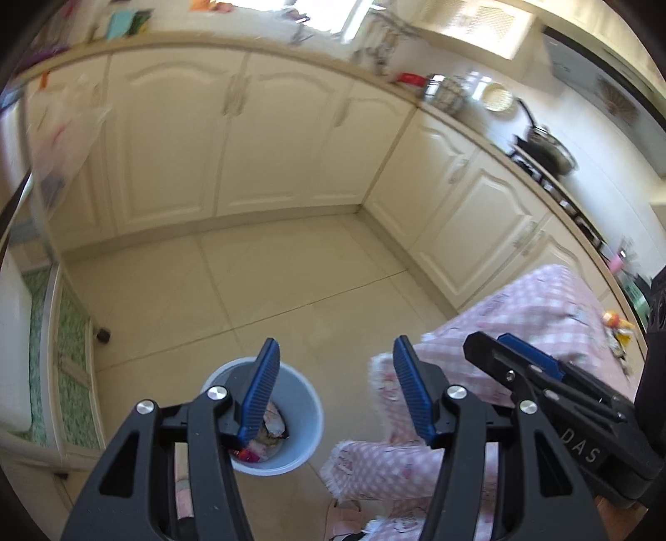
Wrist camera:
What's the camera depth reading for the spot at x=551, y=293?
24.0 cm

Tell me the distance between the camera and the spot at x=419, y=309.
117.9 cm

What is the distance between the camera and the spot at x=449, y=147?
97.4 cm

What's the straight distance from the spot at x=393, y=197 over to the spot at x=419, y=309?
60.0 cm

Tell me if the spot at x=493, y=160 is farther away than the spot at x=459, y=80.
no

